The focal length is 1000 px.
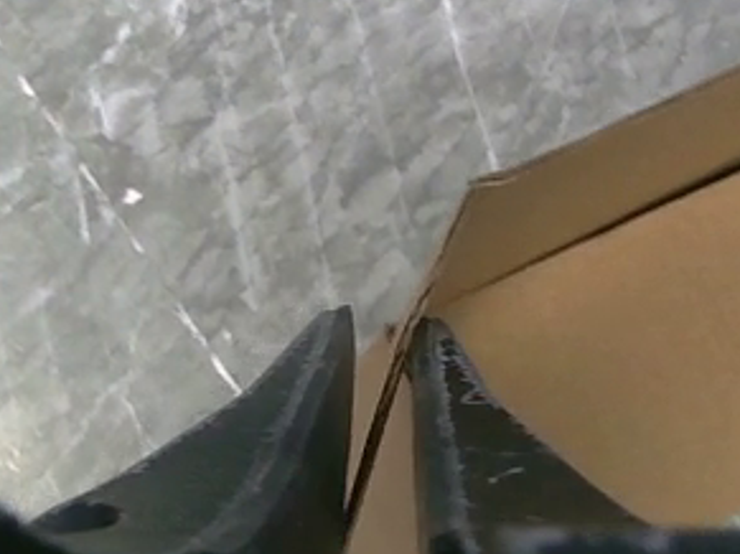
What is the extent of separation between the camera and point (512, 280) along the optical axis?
193 millimetres

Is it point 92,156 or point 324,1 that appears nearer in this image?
point 92,156

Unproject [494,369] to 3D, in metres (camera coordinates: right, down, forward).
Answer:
(0.024, 0.017, 0.187)

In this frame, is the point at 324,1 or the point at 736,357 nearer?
the point at 736,357

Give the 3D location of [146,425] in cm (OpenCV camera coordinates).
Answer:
(-7.6, 5.1, 35.0)

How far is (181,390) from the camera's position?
1.163ft

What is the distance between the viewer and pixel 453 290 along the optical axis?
18.2 centimetres

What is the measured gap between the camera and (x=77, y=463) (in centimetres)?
34.3

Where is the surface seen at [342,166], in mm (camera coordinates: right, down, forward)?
(-10, -43, 385)

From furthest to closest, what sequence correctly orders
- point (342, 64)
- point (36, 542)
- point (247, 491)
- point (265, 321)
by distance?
1. point (342, 64)
2. point (265, 321)
3. point (247, 491)
4. point (36, 542)

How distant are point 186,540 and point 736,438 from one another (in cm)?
14.6

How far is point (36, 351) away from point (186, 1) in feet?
0.477

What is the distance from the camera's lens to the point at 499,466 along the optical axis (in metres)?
0.089

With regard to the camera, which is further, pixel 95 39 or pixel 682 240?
pixel 95 39

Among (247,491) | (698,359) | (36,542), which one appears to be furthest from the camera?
(698,359)

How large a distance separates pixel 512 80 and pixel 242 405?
0.324m

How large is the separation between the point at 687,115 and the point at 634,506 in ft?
0.236

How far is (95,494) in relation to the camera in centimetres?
8.5

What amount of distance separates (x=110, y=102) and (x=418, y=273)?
0.432ft

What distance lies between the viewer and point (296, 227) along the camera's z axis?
1.232 feet

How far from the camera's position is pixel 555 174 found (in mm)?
158

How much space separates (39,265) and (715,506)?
251 mm

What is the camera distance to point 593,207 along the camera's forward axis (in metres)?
0.187
